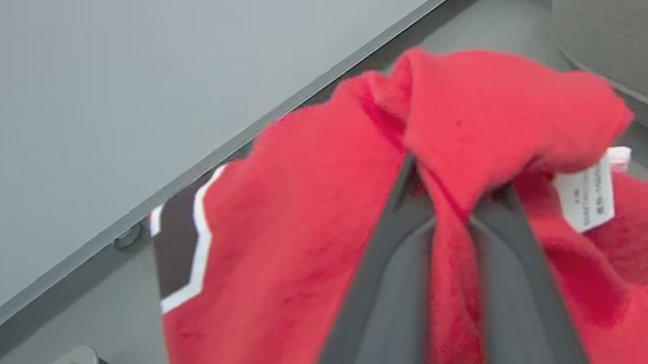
<question>Estimate the camera's range to the spot at (x=418, y=171).</question>
<answer>Roughly 3.4 inches.</answer>
<question>Find the depth of the spot at (x=178, y=106).</question>
<answer>Roughly 21.4 inches.</answer>
<question>What's the range from the camera to the spot at (x=69, y=363)?</question>
<answer>It's 20.4 inches away.</answer>
<question>How far off is the spot at (x=403, y=6) from whoever took this picture?</question>
<answer>24.4 inches.</answer>
<question>please estimate depth for the spot at (x=248, y=41)</question>
<answer>I'd estimate 21.1 inches.</answer>
